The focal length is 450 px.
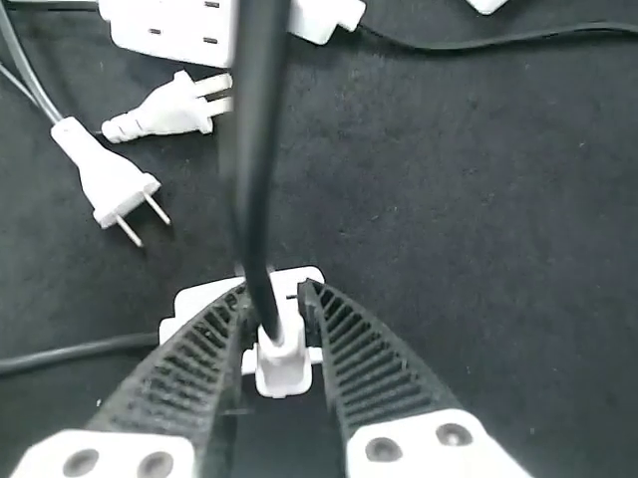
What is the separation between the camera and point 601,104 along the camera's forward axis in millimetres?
185

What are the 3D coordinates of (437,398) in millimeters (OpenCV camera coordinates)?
(23, 31, 86)

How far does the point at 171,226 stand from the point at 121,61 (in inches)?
2.95

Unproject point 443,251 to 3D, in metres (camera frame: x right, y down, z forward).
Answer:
(0.048, 0.007, 0.169)

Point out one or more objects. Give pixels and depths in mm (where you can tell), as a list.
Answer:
- white plug [280,361]: 116 mm
- white socket block [200,300]

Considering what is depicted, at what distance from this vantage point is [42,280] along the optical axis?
0.541ft

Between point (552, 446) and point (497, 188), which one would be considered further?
point (497, 188)

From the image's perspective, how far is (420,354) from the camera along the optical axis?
160 mm

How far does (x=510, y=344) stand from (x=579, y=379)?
2.6cm

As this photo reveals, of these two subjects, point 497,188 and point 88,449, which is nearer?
point 88,449

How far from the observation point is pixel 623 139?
0.181 m

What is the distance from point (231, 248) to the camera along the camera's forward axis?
0.165 meters

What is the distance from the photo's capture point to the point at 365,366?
9.4 cm

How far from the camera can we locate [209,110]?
0.548 feet

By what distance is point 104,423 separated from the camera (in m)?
0.080

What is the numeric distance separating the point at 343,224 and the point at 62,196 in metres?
0.107

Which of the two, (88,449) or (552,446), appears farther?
(552,446)
